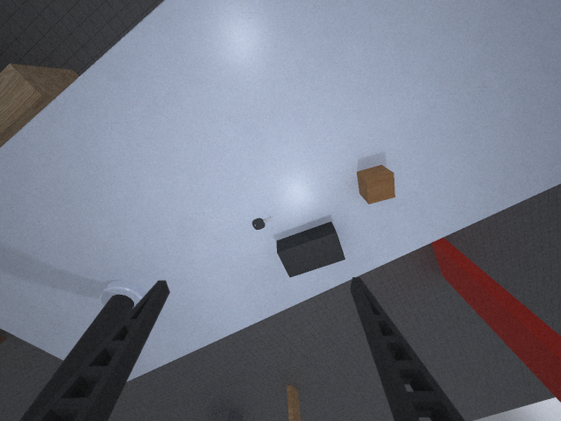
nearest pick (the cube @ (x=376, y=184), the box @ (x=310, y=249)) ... The cube.
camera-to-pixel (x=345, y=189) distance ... 0.421 metres.
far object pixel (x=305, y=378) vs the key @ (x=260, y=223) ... Pixel (x=305, y=378).
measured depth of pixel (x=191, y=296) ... 0.529 metres.
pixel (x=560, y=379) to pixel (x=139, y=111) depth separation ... 0.608 metres.
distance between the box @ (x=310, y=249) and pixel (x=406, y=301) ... 1.880 metres.
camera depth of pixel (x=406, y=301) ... 1.886 metres.
